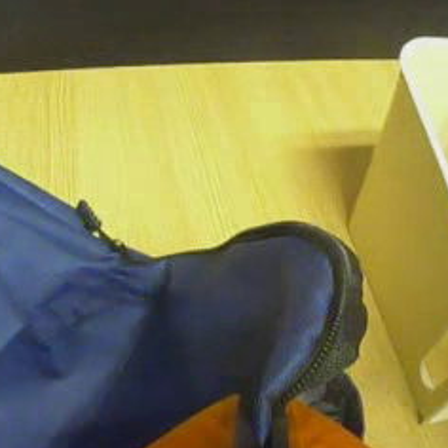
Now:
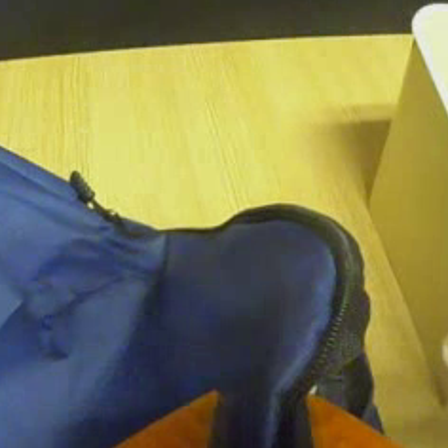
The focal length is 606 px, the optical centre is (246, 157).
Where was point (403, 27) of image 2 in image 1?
[389, 56]
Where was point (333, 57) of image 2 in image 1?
[317, 83]
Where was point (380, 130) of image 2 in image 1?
[362, 155]
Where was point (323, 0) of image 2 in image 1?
[308, 24]
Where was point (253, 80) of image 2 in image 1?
[237, 101]
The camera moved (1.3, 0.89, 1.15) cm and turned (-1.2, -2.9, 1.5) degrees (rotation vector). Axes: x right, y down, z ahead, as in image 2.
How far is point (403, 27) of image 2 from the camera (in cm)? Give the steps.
In image 1: (389, 56)
Lens distortion: too large to triangulate
Depth ≈ 66.8 cm
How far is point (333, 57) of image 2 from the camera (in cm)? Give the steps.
In image 1: (317, 83)
Lens distortion: too large to triangulate
Depth ≈ 64.4 cm
